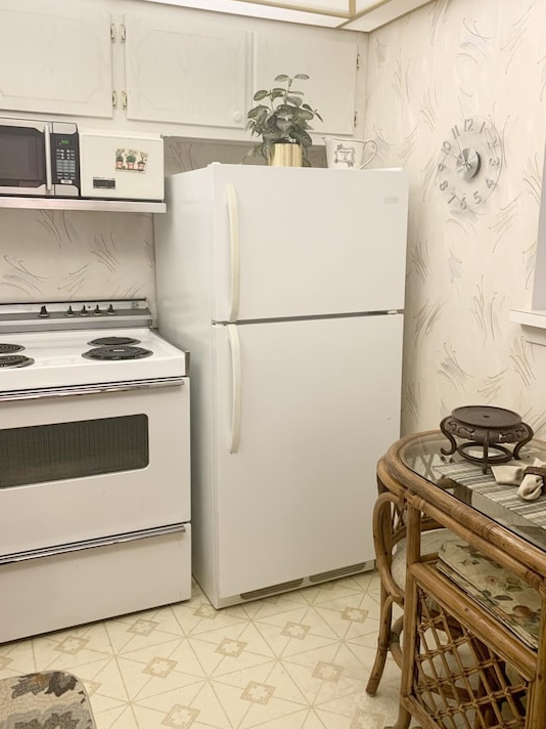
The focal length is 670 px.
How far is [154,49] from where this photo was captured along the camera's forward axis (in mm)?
2437

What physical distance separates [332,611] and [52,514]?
1057 millimetres

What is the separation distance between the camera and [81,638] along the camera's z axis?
230 centimetres

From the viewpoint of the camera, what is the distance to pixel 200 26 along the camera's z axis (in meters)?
2.49

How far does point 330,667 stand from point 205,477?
755 mm

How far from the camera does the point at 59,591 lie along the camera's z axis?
7.47 ft

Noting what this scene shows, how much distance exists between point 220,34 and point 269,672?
2.28 meters

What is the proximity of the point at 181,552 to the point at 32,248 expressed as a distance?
1.31 metres

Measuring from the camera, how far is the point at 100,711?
1.96 metres

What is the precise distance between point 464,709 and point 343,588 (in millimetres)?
1104

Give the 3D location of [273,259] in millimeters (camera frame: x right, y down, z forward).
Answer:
(2, -351, 2216)

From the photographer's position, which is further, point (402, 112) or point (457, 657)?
point (402, 112)

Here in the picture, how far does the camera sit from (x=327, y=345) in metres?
2.37

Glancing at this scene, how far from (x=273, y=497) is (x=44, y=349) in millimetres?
990

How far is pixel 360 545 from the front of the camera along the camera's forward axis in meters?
2.62

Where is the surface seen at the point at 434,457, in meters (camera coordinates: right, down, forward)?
(0.42, 0.24, 1.75)

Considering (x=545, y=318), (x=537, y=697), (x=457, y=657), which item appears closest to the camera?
(x=537, y=697)

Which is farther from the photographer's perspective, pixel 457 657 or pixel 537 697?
pixel 457 657

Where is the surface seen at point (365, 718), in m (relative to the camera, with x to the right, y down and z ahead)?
(0.27, 1.02, 1.95)

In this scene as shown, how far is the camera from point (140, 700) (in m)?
2.01

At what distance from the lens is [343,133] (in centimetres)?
282

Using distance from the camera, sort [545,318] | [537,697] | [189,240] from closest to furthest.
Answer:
1. [537,697]
2. [545,318]
3. [189,240]

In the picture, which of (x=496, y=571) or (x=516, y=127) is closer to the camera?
(x=496, y=571)
